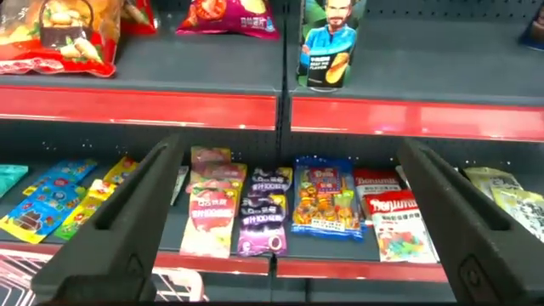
<question>How far is the spot at pixel column 359, row 140 from me, looking through this camera, in cm?</question>
<answer>75</answer>
<question>How far is the spot at pixel column 36, row 49 from me, looking through this camera, in cm?</question>
<answer>33</answer>
<question>How far is the spot at pixel column 397, row 268 from me, looking through this camera, in cm?</question>
<answer>61</answer>
<question>How far is the spot at pixel column 338, row 125 from me, looking through this camera, in cm?</question>
<answer>32</answer>
<question>How far is the spot at pixel column 95, row 141 from me, looking through this camera, in cm?</question>
<answer>75</answer>
<question>How far is the spot at pixel column 196, row 112 from me, looking through this camera, in cm?</question>
<answer>32</answer>
<question>Depth estimate for the spot at pixel column 526, row 23, please. [cm]</question>
<answer>53</answer>
